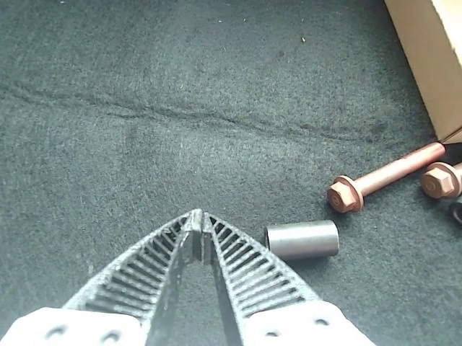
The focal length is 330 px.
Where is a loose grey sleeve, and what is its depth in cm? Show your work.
Pixel: (303, 240)
Endpoints: (300, 223), (304, 259)
Span in the image = √((304 - 300)² + (259 - 223)²) = 36 px
Physical span ≈ 1.6 cm
Distance = focal length · physical span / span in the image = 330 · 1.6 / 36 = 14.7 cm
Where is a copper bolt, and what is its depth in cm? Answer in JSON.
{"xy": [382, 176], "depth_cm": 16.5}
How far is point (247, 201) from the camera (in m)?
0.168
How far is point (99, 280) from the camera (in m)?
0.088
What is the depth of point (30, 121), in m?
0.186
